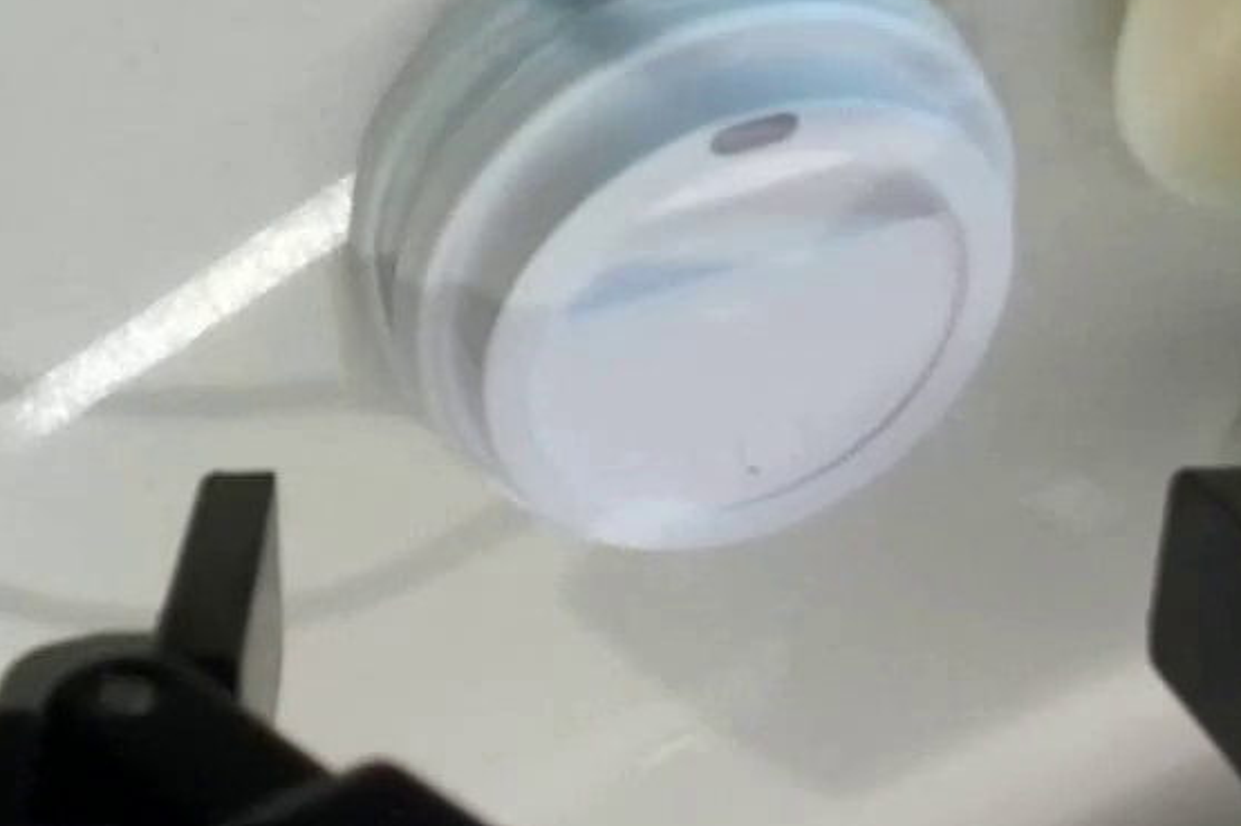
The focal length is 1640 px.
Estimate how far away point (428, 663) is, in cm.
28.8
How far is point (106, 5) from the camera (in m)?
0.213
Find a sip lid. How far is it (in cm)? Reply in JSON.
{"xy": [684, 222], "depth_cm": 21.3}
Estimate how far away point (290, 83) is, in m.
0.222
